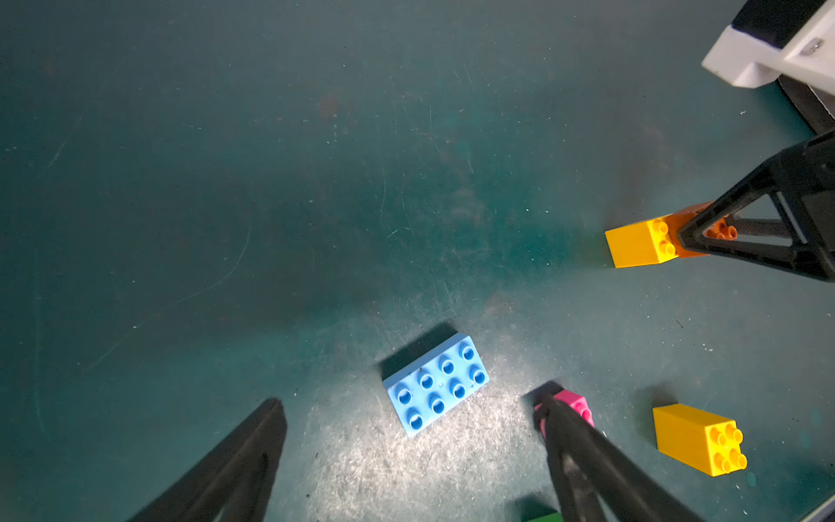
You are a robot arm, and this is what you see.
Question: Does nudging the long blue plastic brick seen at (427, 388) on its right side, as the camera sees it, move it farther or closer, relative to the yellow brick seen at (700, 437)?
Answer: farther

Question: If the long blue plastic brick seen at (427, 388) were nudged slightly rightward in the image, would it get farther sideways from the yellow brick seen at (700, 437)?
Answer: no

